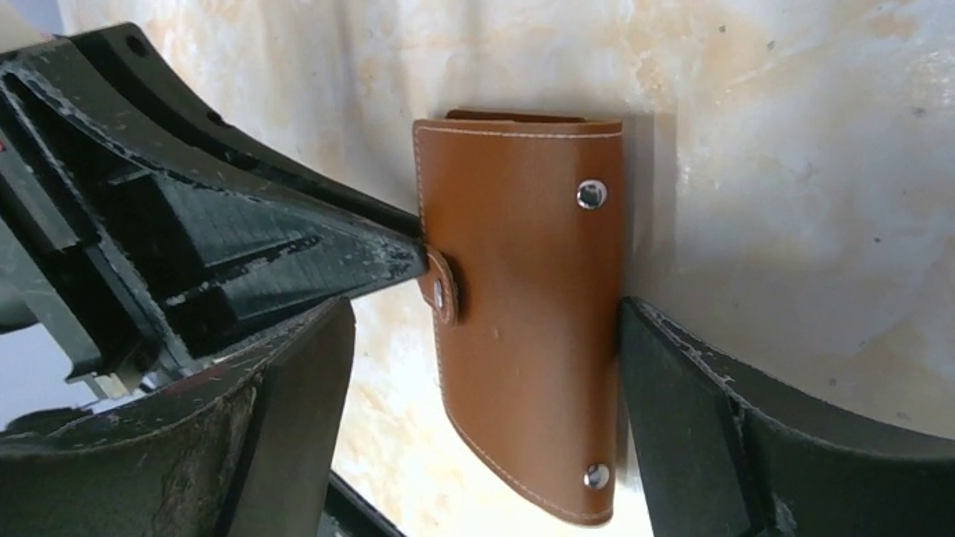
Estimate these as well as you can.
Question: Does the hand's line of travel pass the card holder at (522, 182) at a distance of 2 inches or less?
Answer: Yes

Question: If we only count the gripper's forward direction, how far is the card holder from the fingertips?
Answer: 0.8 inches

